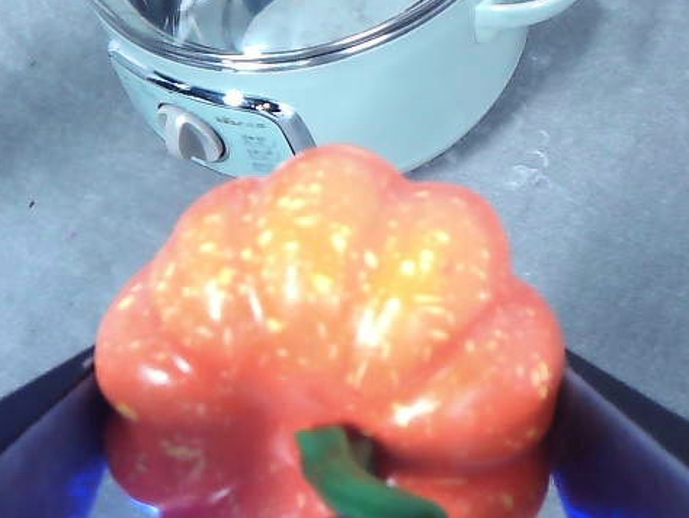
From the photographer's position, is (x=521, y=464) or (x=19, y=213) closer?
(x=521, y=464)

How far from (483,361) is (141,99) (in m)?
0.304

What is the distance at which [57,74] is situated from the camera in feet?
1.592

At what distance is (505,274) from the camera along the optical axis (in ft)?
0.332

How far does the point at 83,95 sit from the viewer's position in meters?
0.474

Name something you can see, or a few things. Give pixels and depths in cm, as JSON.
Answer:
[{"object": "pot", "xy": [435, 99], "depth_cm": 33.1}, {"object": "orange pumpkin", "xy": [332, 301], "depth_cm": 8.9}]

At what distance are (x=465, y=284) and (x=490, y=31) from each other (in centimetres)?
24.7

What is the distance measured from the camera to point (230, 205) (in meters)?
0.101

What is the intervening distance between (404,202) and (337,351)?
27mm

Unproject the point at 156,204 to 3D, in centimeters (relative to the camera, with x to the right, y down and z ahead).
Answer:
(-12.4, -3.6, 42.9)

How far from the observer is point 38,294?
41.6 cm

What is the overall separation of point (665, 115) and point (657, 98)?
0.53 inches

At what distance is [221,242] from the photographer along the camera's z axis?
9.5 cm

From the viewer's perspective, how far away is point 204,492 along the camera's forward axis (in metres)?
0.057

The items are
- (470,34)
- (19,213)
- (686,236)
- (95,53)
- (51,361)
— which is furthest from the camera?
(95,53)

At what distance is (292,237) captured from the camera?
0.092 meters

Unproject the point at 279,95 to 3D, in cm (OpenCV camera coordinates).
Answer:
(-3.0, -7.5, 29.6)

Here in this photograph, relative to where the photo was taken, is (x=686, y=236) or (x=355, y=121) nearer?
(x=355, y=121)
